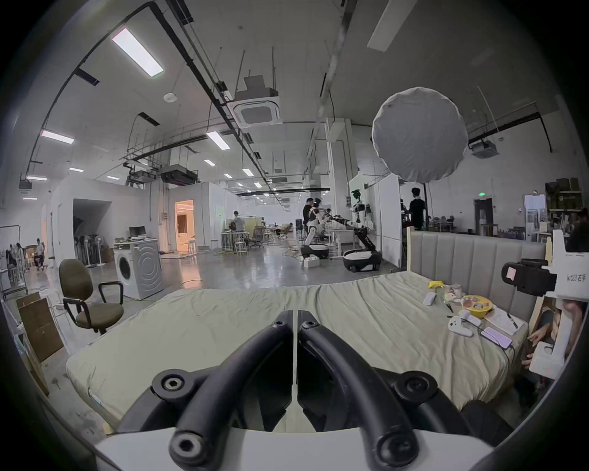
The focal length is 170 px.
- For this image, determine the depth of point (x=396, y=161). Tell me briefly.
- Roughly 1.23 m.
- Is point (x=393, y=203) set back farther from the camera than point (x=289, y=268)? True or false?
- false
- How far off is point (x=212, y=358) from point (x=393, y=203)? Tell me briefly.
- 3.35 m or so.
